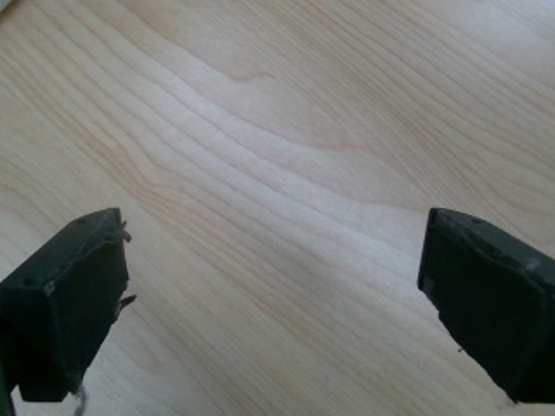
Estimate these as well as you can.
In camera coordinates, the spot at pixel (139, 160) has a depth of sixteen centimetres.
The camera is separated from the spot at pixel (241, 314) by sixteen centimetres.
The spot at pixel (153, 181) lies at a distance from the spot at pixel (9, 200) of about six centimetres.
The distance between the lens and the spot at pixel (280, 392) is sixteen centimetres.
Measured from the camera, the spot at pixel (347, 323) is sixteen centimetres away.
